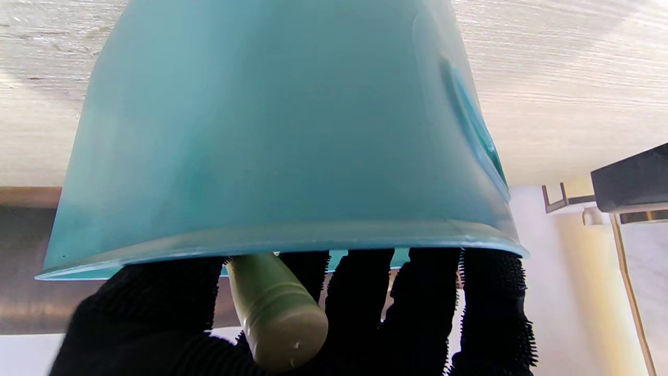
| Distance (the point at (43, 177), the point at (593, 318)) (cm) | 79.6 |
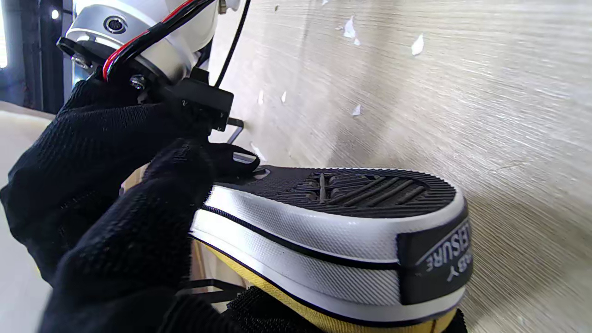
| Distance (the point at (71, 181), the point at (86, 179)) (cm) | 0.7 |
